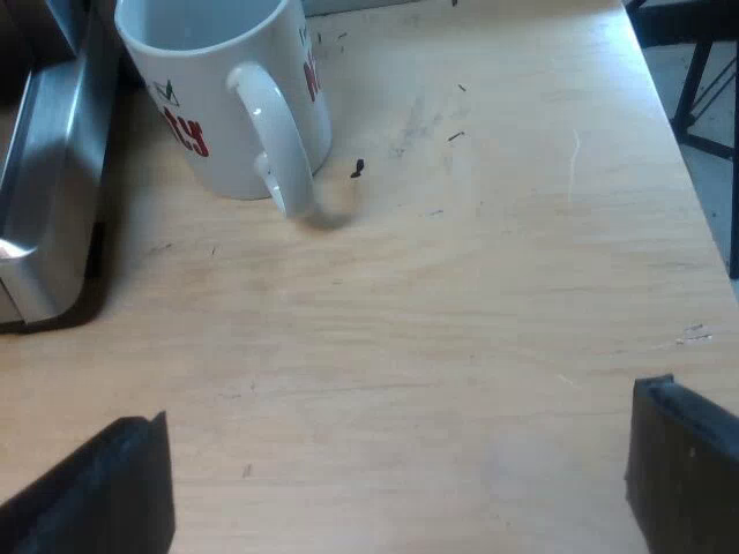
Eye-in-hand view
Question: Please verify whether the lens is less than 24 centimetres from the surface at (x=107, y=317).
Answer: No.

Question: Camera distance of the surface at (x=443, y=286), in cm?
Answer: 32.8 centimetres.

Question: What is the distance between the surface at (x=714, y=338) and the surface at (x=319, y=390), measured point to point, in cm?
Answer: 16.8 centimetres.

